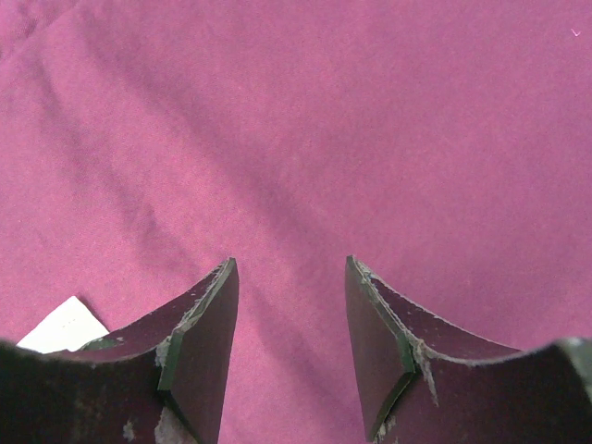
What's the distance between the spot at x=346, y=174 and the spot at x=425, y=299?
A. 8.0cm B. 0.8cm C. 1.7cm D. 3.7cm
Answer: A
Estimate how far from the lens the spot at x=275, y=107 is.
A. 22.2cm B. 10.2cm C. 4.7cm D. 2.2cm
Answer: A
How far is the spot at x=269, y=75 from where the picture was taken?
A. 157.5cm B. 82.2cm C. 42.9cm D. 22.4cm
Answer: D
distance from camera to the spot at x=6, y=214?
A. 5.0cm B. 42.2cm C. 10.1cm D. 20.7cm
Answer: D
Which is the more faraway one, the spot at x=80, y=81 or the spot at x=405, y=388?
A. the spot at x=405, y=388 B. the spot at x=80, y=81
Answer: B
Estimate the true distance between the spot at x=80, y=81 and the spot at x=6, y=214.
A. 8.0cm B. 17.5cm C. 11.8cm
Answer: A
